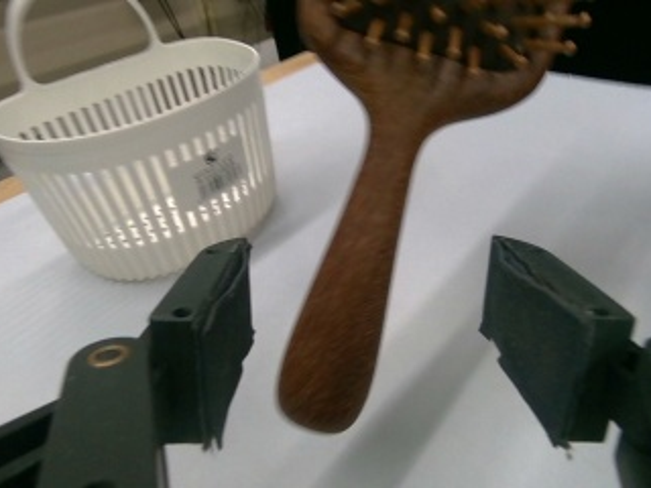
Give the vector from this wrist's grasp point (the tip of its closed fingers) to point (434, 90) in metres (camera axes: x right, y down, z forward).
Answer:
(0.023, -0.053, 0.017)

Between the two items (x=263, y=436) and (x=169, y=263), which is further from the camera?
(x=169, y=263)

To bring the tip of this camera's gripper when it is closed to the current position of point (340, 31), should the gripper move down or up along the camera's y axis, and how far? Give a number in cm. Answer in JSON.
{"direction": "up", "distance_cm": 7.2}

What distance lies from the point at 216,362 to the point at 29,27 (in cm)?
144.9

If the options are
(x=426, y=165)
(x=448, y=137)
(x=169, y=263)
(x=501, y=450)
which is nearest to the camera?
(x=501, y=450)

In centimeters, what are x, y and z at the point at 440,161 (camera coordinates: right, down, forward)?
(9.1, -6.5, 34.9)

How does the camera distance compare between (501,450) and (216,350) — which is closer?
(216,350)

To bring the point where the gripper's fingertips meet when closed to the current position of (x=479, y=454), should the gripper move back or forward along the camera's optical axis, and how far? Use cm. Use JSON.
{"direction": "forward", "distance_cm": 6.2}

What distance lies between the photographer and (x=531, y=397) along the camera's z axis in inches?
3.29

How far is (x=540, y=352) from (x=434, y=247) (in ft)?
0.642

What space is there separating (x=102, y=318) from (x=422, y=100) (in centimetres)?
21.8

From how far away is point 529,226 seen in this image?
0.279 meters

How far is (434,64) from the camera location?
131mm

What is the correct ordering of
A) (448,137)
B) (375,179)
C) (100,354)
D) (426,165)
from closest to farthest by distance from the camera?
(100,354) → (375,179) → (426,165) → (448,137)

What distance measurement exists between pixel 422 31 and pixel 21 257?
0.308 metres

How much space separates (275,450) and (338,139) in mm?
278

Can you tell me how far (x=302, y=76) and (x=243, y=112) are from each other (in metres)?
0.301

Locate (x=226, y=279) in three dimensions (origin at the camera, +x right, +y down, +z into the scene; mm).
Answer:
(-19, 7, 83)

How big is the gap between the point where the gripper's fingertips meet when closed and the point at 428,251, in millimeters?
166

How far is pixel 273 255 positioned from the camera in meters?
0.283

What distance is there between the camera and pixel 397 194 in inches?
4.95

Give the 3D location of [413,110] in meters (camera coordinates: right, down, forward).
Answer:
(0.026, -0.039, 0.130)

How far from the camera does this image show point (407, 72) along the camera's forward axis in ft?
0.428

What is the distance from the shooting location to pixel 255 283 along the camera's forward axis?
0.264m

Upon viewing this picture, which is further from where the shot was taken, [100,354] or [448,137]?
[448,137]

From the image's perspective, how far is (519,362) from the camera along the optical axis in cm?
8.8

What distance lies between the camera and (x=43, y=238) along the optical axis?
0.321 m
